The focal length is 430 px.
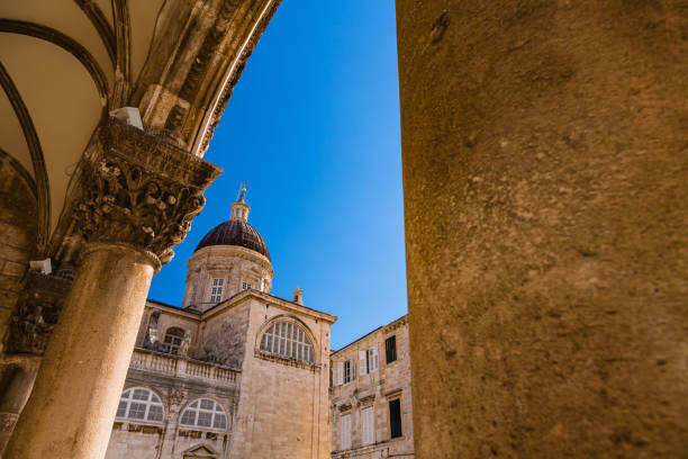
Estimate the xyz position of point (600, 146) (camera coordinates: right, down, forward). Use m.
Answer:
(0.47, -0.15, 0.79)

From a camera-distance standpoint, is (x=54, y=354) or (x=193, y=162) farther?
(x=193, y=162)

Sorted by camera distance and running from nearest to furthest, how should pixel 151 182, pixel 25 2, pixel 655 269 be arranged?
1. pixel 655 269
2. pixel 151 182
3. pixel 25 2

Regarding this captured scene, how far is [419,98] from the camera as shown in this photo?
4.02 feet

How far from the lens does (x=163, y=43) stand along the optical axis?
4.59 m

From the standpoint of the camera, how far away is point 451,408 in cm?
83

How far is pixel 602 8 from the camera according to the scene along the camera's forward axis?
0.92m

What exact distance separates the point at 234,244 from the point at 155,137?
24.4 metres

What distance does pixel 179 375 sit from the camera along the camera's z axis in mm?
16469

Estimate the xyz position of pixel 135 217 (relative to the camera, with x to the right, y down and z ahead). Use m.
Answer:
(-1.79, -0.10, 3.72)

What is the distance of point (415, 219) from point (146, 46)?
5.17 m

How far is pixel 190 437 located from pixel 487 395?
707 inches

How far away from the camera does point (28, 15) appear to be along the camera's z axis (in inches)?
217

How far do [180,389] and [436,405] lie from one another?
57.7ft

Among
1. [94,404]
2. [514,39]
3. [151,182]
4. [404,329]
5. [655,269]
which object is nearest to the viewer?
[655,269]

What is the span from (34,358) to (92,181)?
13.1 feet

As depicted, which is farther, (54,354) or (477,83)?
(54,354)

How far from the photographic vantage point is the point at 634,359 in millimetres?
627

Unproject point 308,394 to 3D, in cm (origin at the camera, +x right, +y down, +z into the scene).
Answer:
(-169, 786, 2066)

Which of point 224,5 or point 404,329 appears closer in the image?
point 224,5

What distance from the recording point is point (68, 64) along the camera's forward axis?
598cm

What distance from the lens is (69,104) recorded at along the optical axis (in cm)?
632

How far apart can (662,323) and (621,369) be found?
9 cm
